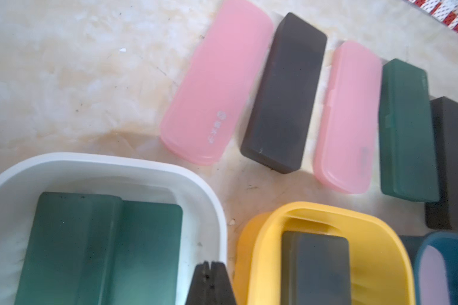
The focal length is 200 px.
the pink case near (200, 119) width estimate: 73 millimetres
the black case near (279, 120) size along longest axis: 190 millimetres
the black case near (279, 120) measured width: 70 millimetres
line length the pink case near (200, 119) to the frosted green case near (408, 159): 283 millimetres
